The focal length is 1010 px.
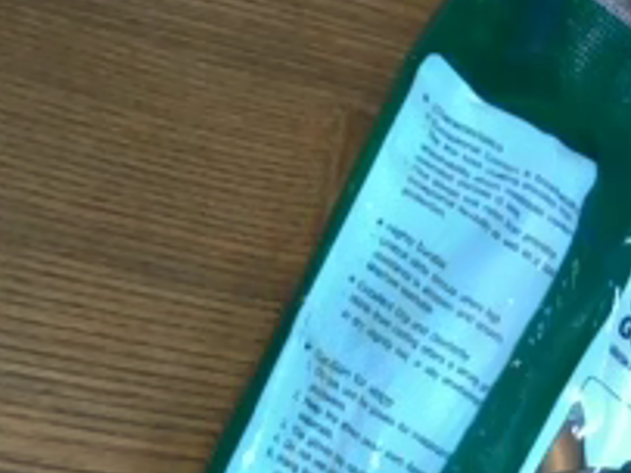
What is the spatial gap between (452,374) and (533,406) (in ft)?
0.078

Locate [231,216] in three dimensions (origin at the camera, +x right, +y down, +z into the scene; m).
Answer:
(-0.020, -0.004, 0.236)

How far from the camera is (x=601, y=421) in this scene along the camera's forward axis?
0.840 feet

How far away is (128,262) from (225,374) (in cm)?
3.4

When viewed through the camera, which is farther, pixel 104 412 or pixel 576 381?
pixel 576 381

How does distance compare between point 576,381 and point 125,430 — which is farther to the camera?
point 576,381

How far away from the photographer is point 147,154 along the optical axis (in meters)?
0.229

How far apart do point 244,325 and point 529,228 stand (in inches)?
2.88

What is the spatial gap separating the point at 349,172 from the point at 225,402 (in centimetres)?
6.4

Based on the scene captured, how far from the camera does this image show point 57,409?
21.3 centimetres

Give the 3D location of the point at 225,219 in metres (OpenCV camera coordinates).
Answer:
(-0.021, -0.004, 0.235)

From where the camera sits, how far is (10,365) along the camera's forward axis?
0.210m

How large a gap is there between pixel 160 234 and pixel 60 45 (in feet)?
0.153

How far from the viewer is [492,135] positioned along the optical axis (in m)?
0.253

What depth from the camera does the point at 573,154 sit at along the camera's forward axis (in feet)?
0.855

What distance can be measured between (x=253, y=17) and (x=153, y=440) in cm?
10.1

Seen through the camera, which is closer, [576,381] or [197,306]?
[197,306]

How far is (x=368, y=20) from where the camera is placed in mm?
257

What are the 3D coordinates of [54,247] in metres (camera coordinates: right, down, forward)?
(-0.057, 0.002, 0.217)

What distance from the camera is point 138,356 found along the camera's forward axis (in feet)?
0.729

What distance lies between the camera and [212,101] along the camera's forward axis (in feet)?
0.779
